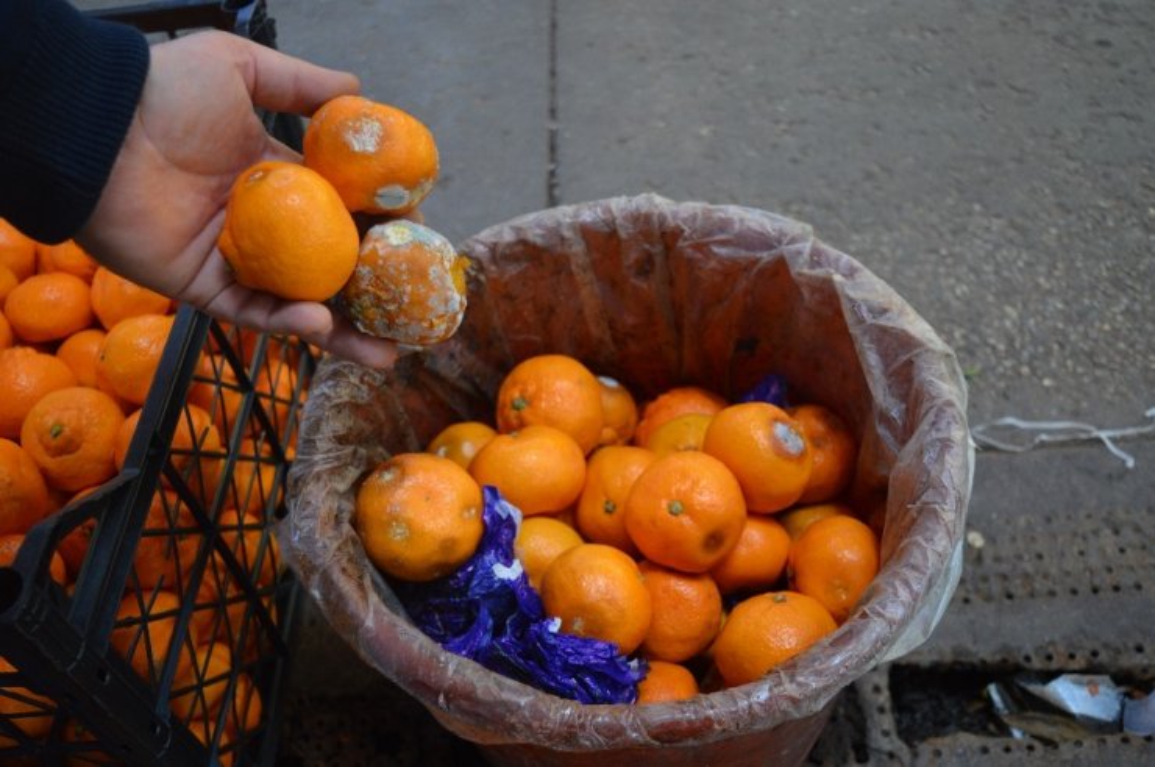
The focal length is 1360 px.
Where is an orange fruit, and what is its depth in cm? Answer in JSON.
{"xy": [287, 233], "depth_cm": 57.2}
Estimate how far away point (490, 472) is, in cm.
71.5
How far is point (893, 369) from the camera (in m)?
0.695
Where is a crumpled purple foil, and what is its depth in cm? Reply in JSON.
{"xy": [517, 620], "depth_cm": 66.1}
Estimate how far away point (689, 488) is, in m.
0.661
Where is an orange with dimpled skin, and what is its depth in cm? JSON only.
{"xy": [372, 155], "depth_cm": 60.7}
